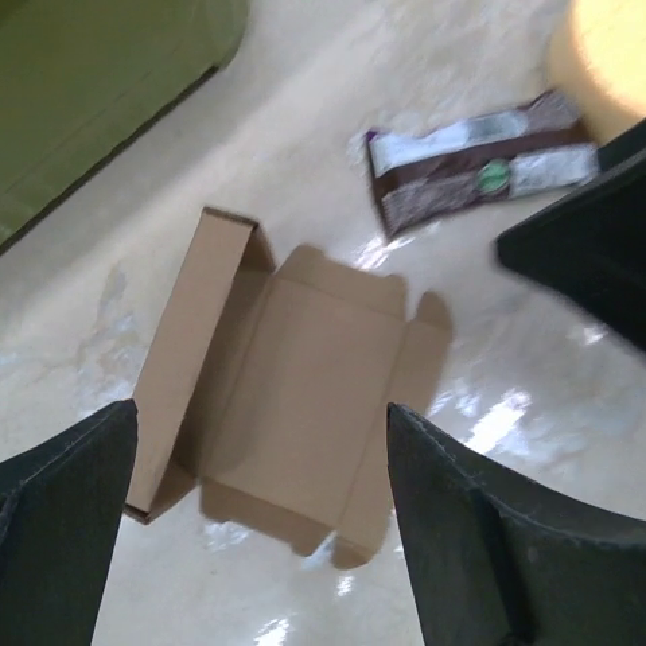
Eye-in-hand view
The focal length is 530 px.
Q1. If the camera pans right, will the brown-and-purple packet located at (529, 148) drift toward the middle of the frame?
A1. yes

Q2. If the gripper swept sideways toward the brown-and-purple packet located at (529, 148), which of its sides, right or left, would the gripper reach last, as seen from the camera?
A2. right

